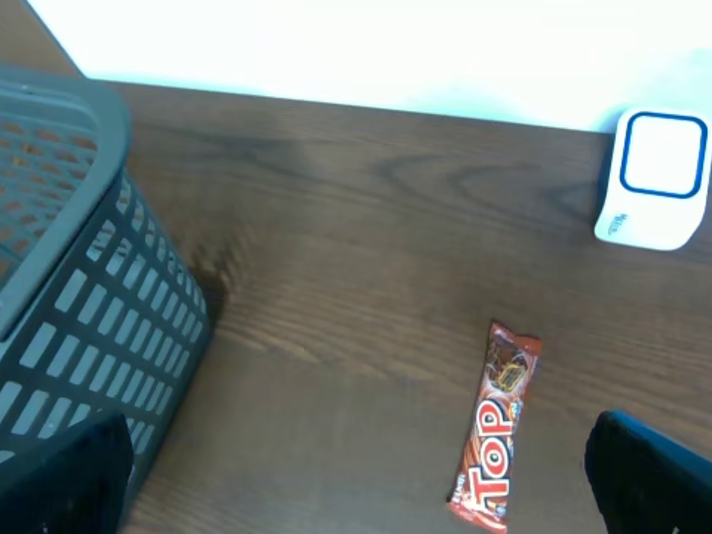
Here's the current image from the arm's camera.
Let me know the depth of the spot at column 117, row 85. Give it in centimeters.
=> Approximately 73.4 centimeters.
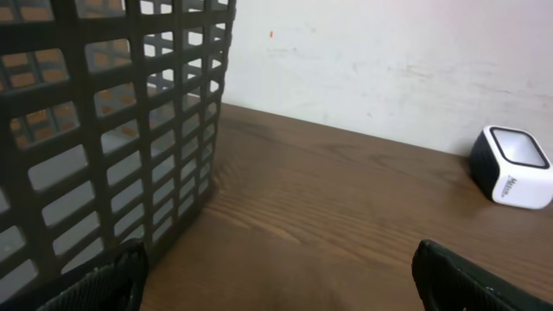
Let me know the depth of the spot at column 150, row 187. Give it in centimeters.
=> Approximately 20.9 centimeters.
